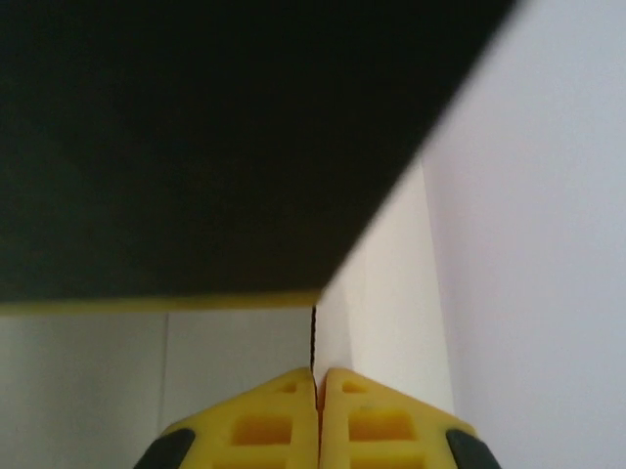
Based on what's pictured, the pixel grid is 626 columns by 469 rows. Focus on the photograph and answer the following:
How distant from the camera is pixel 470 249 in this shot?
21.53 inches

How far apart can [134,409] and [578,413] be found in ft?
1.936

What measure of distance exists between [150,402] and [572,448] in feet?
2.017

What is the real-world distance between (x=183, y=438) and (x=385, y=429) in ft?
0.121

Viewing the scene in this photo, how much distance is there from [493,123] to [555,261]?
0.194 m

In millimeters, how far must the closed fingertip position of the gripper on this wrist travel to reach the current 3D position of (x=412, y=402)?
28

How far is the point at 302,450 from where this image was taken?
5.8 cm

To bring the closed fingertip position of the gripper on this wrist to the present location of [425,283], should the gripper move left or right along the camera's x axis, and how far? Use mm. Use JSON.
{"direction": "right", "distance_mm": 141}

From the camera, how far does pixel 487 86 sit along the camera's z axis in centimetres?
48.2

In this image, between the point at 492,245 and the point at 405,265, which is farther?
the point at 492,245

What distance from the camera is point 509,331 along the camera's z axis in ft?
1.778

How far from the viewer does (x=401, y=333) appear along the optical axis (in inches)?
15.67

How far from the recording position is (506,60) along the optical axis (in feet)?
1.517

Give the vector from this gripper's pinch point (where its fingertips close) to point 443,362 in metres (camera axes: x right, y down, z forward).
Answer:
(0.179, 0.145, 0.438)

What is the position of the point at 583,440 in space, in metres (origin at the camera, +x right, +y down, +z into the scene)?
(0.368, 0.283, 0.519)

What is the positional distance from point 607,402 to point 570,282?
0.540 ft

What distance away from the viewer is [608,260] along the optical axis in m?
0.451

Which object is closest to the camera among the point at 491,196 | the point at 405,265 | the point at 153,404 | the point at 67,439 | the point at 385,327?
the point at 67,439

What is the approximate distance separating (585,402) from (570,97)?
0.395 metres

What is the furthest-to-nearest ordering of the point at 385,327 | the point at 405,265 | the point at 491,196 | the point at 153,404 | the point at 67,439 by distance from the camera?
1. the point at 491,196
2. the point at 405,265
3. the point at 385,327
4. the point at 153,404
5. the point at 67,439

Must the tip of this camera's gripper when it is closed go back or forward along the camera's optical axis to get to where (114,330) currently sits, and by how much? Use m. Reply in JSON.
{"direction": "forward", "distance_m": 0.051}

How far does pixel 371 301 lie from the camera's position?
33.8 centimetres

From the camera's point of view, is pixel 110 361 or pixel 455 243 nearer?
pixel 110 361

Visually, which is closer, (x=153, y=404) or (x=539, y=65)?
(x=153, y=404)

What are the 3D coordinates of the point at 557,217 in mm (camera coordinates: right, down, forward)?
(302, -21, 472)

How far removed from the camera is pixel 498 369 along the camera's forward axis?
0.565 m

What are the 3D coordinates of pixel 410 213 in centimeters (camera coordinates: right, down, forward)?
(11.5, -2.5, 46.0)
